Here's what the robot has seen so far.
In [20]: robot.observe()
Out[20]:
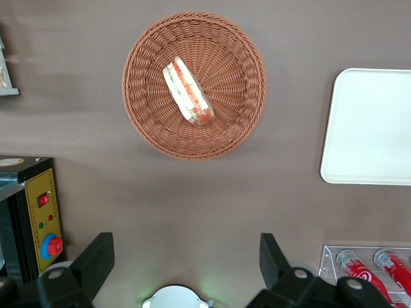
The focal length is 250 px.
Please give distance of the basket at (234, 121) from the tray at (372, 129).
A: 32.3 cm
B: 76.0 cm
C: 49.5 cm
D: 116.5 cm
A
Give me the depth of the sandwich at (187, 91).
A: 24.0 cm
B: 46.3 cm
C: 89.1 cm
B
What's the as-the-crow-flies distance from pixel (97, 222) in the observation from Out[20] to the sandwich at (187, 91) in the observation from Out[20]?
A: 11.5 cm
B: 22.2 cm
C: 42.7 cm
C
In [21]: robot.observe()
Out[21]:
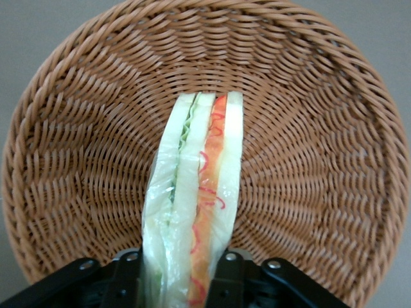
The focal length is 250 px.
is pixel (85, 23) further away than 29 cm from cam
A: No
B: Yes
A
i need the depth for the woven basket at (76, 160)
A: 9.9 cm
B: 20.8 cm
B
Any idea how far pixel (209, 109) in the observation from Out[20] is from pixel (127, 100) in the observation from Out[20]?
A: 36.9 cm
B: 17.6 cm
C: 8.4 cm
B
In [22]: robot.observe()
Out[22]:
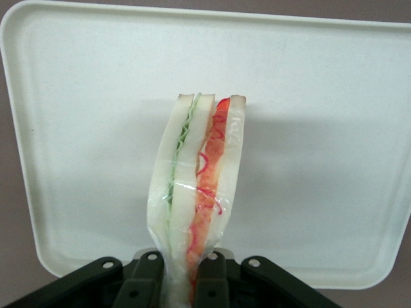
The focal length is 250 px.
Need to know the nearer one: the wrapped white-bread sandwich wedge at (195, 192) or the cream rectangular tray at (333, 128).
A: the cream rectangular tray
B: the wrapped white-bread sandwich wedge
B
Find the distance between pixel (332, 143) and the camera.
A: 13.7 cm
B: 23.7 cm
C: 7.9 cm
B
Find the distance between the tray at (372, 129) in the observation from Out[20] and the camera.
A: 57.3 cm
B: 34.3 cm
A
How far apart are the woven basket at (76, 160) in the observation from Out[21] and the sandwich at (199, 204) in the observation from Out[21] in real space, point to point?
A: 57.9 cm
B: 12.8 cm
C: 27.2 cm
B
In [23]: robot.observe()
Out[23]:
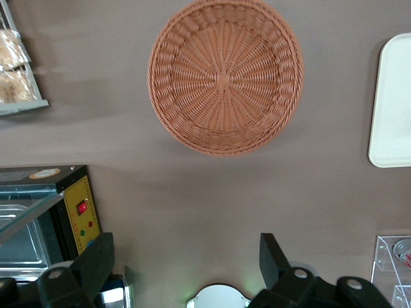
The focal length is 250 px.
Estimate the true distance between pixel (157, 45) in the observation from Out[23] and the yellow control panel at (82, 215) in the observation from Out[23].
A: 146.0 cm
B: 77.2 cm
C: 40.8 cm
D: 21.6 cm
C
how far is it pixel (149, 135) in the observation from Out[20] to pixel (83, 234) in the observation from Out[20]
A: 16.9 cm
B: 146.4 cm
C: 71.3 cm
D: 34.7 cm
D
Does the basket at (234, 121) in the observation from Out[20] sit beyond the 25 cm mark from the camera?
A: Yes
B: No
A
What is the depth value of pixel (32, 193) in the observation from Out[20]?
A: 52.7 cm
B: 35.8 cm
A
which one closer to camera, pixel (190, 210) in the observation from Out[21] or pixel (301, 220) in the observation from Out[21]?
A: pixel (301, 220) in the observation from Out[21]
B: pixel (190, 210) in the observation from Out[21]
B
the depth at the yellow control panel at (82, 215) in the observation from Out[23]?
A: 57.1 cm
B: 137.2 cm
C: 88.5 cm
A
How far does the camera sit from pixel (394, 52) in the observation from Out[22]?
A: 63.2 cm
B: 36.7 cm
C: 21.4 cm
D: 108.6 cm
C
